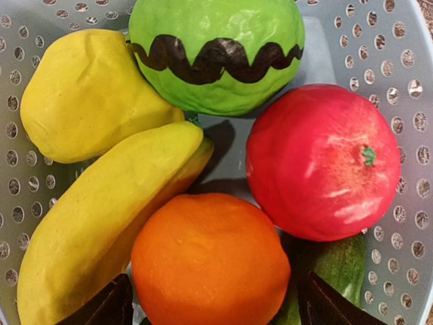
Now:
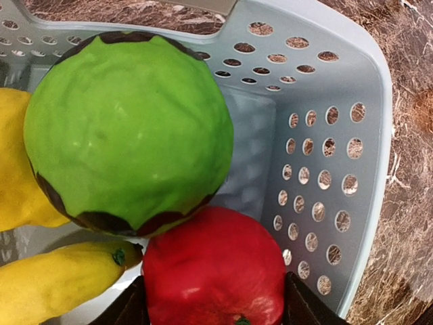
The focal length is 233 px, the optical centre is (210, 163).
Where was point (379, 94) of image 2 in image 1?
out of view
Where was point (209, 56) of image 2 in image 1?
out of view
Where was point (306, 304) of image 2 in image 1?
on the gripper
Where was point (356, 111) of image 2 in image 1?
out of view
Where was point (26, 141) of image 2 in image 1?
[135, 32]
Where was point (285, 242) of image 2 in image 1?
hidden
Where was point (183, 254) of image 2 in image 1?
[292, 103]
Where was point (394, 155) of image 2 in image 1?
out of view
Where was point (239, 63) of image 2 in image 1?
out of view
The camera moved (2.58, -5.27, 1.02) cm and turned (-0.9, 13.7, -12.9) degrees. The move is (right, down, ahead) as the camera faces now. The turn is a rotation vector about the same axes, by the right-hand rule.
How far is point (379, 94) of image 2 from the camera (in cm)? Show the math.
Same point in image 1: out of view, so can't triangulate
Depth by eye ≈ 6.8 cm
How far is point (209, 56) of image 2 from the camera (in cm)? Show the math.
Same point in image 1: out of view, so can't triangulate
Depth by eye ≈ 9.5 cm
